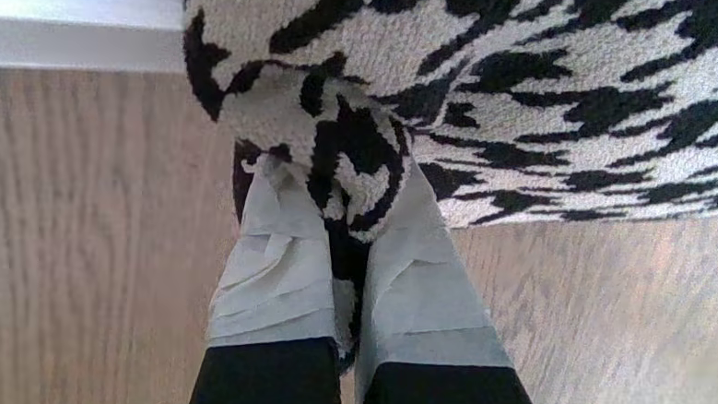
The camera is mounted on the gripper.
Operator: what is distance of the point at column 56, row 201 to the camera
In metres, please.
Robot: About 0.235 m from the camera.
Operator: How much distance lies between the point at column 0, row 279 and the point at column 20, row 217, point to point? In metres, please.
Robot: The distance is about 0.029 m.
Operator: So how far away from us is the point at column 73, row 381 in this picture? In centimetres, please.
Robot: Depth: 27.5 cm.
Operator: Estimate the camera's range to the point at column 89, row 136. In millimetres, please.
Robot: The camera is 231 mm from the point at column 89, row 136.
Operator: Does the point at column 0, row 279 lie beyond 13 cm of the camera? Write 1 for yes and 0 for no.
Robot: 1
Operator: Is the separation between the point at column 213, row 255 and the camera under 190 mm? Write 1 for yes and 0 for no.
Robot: 0
